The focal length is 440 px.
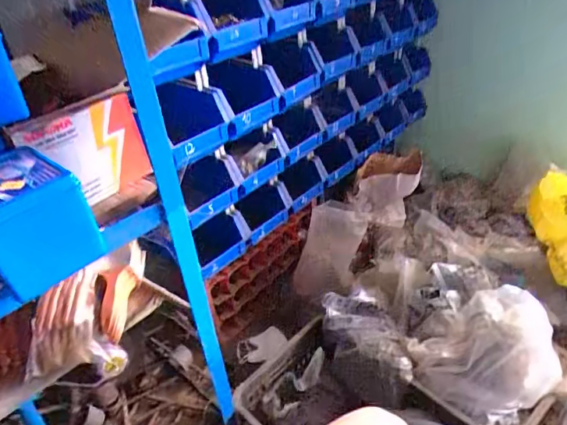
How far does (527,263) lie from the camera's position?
1283 mm

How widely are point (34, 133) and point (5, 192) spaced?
0.318 ft

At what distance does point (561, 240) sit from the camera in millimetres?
1031

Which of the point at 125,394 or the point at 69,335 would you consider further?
the point at 125,394

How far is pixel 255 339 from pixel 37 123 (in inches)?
34.85

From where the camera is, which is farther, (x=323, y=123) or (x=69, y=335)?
(x=323, y=123)

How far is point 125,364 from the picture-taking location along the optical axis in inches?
36.35

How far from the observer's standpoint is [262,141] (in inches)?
38.68

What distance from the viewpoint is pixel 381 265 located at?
1.06 m

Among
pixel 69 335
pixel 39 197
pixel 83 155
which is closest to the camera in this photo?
pixel 39 197

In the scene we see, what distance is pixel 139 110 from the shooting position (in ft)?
1.48

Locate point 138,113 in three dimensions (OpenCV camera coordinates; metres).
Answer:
(-0.150, -0.103, 0.455)

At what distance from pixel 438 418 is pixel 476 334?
6.75 inches

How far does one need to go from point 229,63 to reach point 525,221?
1005mm

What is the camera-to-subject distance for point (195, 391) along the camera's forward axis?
3.067 ft

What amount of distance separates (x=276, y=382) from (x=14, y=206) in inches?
28.15

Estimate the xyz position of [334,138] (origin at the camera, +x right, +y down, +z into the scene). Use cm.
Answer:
(14.1, -20.6, 120.8)

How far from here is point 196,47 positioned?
0.75m

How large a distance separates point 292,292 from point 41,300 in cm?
71.5

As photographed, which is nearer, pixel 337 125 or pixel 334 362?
pixel 334 362

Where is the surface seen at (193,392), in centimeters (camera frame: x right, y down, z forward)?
(-19.0, 38.2, 93.1)

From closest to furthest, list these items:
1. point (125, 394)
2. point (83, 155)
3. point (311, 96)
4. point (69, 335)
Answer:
point (83, 155) → point (69, 335) → point (125, 394) → point (311, 96)

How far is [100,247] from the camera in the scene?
43.7 cm
